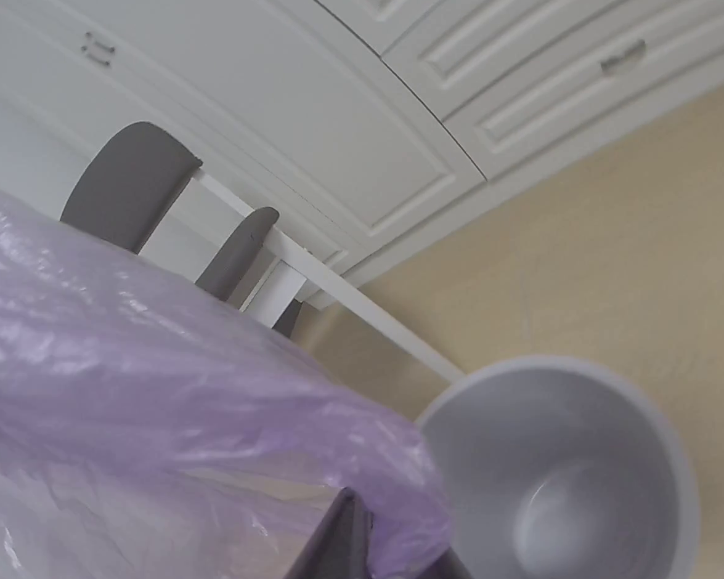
Pixel x=352, y=107 farther than pixel x=651, y=411 by, in millimeters?
Answer: approx. 529 millimetres
Tell me the distance from the camera to pixel x=627, y=129. Use millimeters.
Answer: approx. 542 millimetres
Please tell me the depth of pixel x=524, y=178 as seen from the camera. Use millimeters.
Answer: approx. 708 millimetres
how far away is pixel x=592, y=153 from the camera in this shot
Use millimeters.
Answer: approx. 610 millimetres
When you look at this photo, can you tell me which of the two, pixel x=402, y=292 or pixel x=508, y=315, is positioned farther away from the camera that took it?
Answer: pixel x=402, y=292
